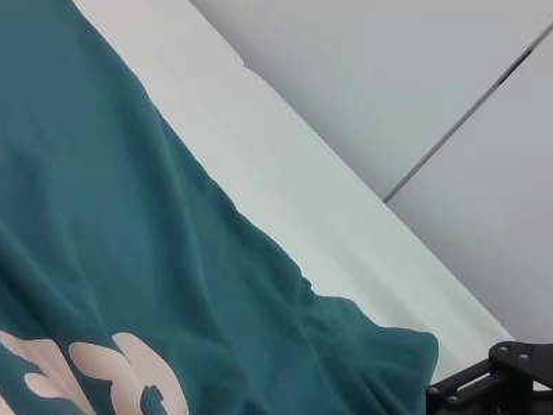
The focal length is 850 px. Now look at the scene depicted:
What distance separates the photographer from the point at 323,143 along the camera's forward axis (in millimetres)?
888

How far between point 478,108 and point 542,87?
6.2cm

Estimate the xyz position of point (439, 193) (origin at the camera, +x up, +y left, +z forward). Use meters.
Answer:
(0.014, -0.167, 0.875)

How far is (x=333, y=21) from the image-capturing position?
0.913 m

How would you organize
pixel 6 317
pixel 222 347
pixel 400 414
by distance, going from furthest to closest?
pixel 400 414 > pixel 222 347 > pixel 6 317

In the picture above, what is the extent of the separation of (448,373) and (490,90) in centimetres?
35.4

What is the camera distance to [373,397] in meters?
0.444

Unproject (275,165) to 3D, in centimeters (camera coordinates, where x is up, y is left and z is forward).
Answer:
(3.4, 0.1, 69.8)

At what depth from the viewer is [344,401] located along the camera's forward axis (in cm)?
42.8

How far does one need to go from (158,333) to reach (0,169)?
0.102m

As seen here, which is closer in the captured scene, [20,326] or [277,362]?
[20,326]

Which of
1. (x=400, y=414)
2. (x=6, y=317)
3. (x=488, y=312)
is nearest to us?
(x=6, y=317)

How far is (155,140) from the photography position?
0.525m

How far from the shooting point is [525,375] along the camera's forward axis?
356 millimetres

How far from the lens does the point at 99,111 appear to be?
0.513 m

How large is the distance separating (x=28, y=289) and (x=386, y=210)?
1.897 feet

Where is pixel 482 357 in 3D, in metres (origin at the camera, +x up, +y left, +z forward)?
(-0.122, -0.168, 0.688)

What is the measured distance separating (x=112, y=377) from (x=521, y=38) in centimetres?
65.0

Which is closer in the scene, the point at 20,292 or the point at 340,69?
the point at 20,292

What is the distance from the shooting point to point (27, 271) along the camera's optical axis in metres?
0.312

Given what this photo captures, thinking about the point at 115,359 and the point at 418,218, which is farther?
the point at 418,218

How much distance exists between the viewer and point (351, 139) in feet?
2.984

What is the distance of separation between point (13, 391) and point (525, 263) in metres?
0.663
